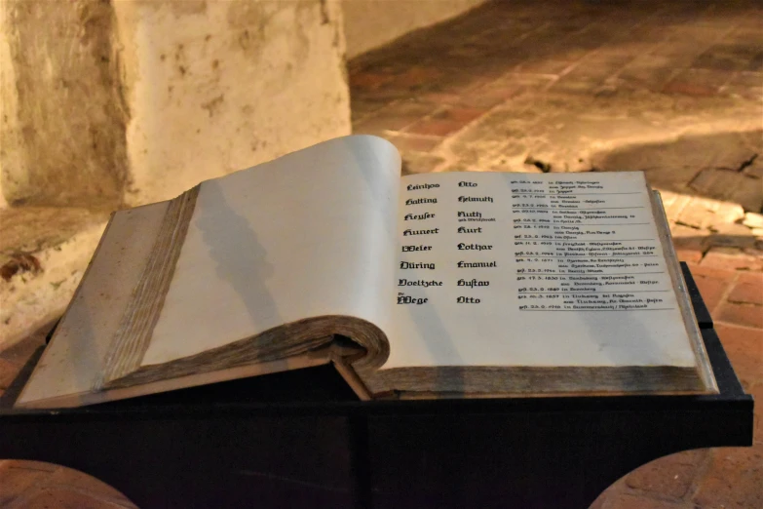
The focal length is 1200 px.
Give the true size of the open book along its longest axis. Give it in cm. -> 69 cm.
how far away is the book page at (533, 272) from the camera in this shot
Give it in cm. -> 140 cm.
